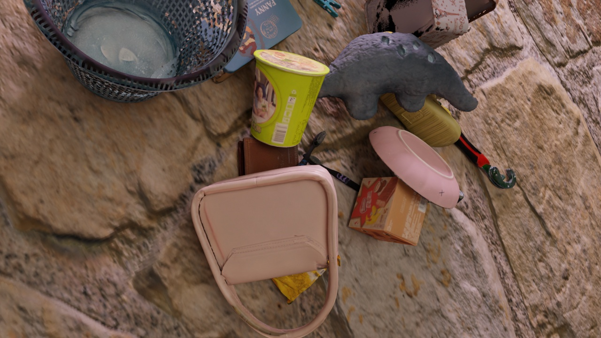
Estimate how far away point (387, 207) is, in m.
0.693
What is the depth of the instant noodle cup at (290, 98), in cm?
64.6
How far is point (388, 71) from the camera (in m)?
0.667
